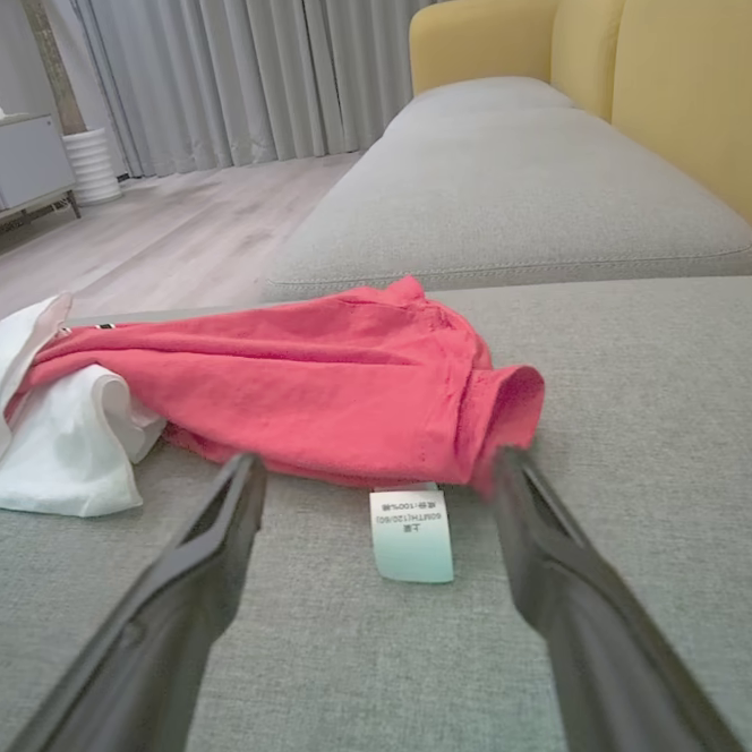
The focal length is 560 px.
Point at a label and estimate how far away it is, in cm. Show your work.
Pixel: (412, 533)
Edge pixels: (406, 488), (416, 582)
Size in the image = √((416 - 406)² + (582 - 488)²) = 95 px
Real size ≈ 3.1 cm
Depth = focal length · real size / size in the image = 560 · 3.1 / 95 = 18.3 cm
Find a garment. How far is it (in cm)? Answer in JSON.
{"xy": [301, 378], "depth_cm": 24.6}
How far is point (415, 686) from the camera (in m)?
0.16
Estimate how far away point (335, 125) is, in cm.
339.0
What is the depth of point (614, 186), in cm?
66.1
